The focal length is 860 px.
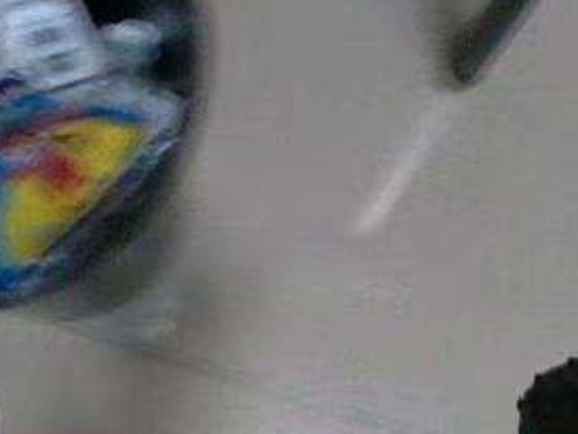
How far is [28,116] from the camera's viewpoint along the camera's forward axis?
0.472 m

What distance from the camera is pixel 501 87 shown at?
0.706 metres

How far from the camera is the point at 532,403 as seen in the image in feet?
0.353

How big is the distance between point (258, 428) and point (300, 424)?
0.106 feet

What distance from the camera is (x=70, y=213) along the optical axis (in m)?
0.445

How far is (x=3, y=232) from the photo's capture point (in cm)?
43.9

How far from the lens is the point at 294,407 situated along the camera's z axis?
64.7 cm

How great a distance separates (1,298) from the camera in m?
0.441

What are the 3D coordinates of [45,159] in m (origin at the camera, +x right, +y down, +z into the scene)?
(-0.128, -0.031, 0.445)

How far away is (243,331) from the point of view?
0.654 metres

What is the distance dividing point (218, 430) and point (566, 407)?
56.9 cm

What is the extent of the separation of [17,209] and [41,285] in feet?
0.136

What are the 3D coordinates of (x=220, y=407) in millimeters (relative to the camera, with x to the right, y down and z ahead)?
(-53, 146, 646)

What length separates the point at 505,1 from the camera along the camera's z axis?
0.635 meters

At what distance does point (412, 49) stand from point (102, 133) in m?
0.327

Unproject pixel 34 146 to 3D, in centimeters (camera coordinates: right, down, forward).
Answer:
(-13.5, -3.7, 44.8)
